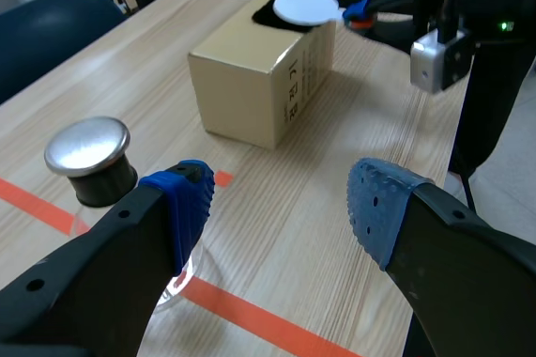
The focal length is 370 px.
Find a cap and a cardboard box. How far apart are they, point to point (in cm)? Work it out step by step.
Cap: at (90, 145), depth ≈ 21.4 cm
Cardboard box: at (262, 78), depth ≈ 34.8 cm
Gap in the image plane ≈ 12.4 cm
Depth gap = 34.8 − 21.4 = 13.4 cm
Straight-line distance = √(gap in the image plane² + depth gap²) = √(12.4² + 13.4²) = 18.3 cm
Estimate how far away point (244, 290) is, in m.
0.304
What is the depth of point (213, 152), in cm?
42.2
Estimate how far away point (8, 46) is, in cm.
59.4
